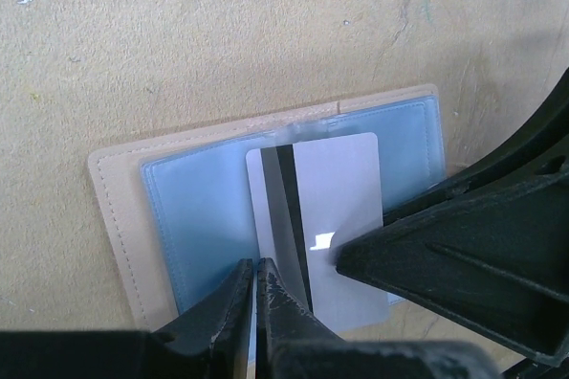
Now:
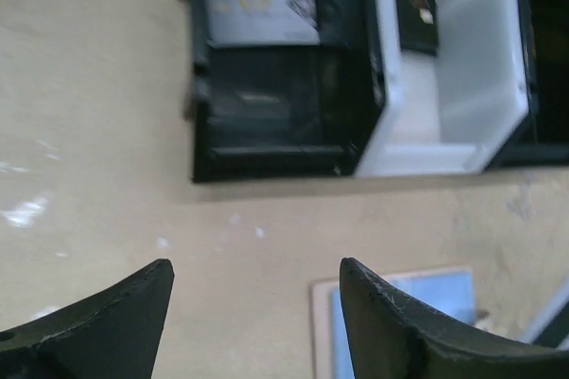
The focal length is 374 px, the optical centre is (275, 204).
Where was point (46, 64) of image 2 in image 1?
out of view
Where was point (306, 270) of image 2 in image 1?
[70, 120]
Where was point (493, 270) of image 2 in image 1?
[472, 92]
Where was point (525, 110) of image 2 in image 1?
out of view
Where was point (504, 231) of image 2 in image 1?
[490, 18]
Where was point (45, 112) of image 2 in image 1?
out of view
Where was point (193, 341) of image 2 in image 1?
out of view
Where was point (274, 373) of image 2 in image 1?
hidden
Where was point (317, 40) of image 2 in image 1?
out of view
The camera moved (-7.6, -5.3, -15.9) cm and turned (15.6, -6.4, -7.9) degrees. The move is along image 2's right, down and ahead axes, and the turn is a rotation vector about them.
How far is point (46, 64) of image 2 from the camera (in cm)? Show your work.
In image 1: out of view, so can't triangulate
Depth: about 24.4 cm
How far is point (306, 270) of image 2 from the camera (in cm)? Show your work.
In image 1: (70, 120)
Lens distortion: small
Corrected for the turn = (70, 120) rotated by (-15.6, 6.4, 7.9) degrees = (132, 202)
Shift in x = 132 - 306 = -174 px
Pixels from centre = 132 - 275 = -143 px
Depth = (focal length * move right - pixels from centre * move ahead) / shift = (374 * (-7.6) - (-143) * (-15.9)) / (-174) = (-2842.4 - 2273.7) / (-174) = -5116.1 / (-174) = 29.4 cm
